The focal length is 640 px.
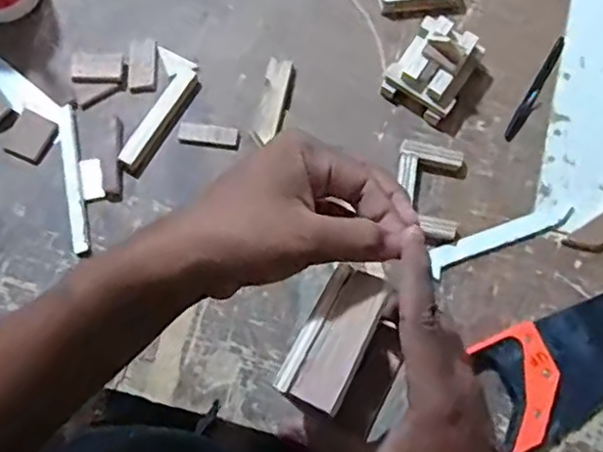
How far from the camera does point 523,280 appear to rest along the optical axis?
2.246 feet

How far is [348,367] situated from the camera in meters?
0.316

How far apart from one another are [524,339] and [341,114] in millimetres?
314

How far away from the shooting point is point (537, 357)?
63.9 centimetres

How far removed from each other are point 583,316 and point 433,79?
0.299 meters

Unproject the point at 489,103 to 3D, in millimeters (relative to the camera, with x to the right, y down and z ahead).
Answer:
(217, -141, 736)

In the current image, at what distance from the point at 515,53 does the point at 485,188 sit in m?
0.174

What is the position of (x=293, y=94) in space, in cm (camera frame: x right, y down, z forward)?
(-1.0, -15.1, 73.4)

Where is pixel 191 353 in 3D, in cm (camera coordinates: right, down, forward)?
(-11.6, 13.5, 66.8)

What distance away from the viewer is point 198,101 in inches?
28.59

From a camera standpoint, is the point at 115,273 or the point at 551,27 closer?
the point at 115,273

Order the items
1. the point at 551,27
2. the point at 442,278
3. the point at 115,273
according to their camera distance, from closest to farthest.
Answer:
1. the point at 115,273
2. the point at 442,278
3. the point at 551,27

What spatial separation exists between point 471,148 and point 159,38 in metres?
0.384

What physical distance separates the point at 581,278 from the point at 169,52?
525 millimetres

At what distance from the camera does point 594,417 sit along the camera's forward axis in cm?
65.1

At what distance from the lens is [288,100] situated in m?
0.731

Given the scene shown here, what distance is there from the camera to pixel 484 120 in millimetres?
732

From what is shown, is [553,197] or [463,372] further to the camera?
[553,197]

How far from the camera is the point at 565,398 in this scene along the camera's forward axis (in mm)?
646

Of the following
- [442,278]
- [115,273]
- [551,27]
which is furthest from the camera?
[551,27]

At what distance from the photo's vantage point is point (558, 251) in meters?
0.692

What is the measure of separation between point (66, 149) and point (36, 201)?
66mm
